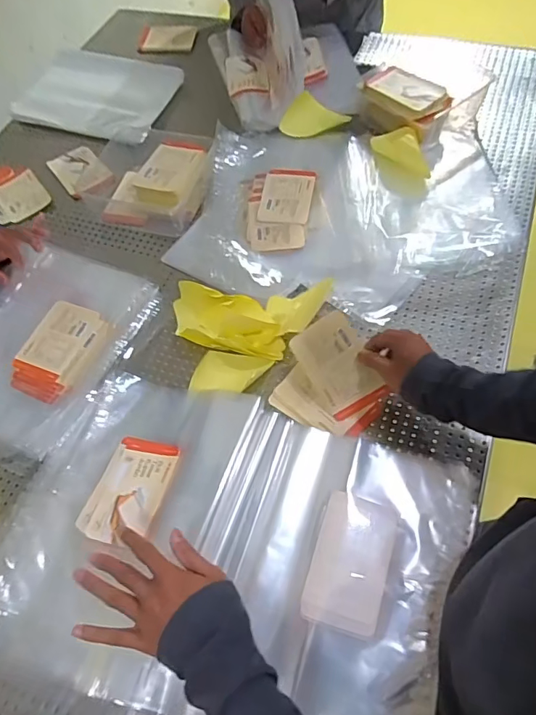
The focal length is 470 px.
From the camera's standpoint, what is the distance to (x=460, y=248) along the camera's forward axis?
2.370 feet

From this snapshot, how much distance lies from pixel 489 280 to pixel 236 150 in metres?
0.499

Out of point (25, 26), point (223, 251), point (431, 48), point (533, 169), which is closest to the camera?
point (223, 251)

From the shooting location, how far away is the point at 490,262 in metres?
0.711

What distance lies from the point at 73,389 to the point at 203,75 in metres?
0.928

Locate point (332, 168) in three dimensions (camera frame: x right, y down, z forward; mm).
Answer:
(117, -327, 854)

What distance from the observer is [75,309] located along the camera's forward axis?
75.1cm

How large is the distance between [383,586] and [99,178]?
856mm

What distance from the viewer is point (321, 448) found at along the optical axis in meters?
0.594

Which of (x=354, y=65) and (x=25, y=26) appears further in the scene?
(x=25, y=26)

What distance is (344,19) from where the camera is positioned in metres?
1.075

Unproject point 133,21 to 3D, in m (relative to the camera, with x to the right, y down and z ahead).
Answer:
(-0.324, -0.804, 1.221)

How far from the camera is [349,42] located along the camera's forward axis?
108.1 centimetres

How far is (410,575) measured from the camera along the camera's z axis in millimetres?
495

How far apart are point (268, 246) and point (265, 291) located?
0.084 metres

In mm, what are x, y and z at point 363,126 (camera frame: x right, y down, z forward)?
(182, -428, 917)

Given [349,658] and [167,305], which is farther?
[167,305]

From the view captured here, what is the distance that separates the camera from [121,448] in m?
0.610

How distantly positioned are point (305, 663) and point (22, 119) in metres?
1.135

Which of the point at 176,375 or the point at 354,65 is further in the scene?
the point at 354,65

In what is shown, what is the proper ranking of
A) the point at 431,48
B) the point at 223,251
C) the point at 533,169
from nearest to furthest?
the point at 223,251
the point at 533,169
the point at 431,48

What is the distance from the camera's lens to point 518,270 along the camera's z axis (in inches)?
27.58

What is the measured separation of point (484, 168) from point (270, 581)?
77.7cm
